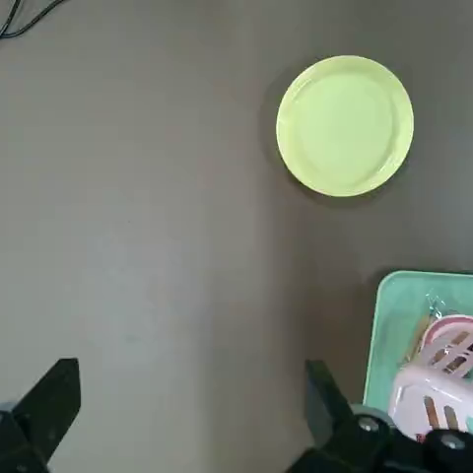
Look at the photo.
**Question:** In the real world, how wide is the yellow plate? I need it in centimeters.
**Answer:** The real-world width of the yellow plate is close to 18.6 centimetres.

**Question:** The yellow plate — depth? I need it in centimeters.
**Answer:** The distance between the lens and the yellow plate is 52.9 centimetres.

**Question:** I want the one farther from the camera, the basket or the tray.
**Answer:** Looking at the basket and the tray, the one further back is the tray.

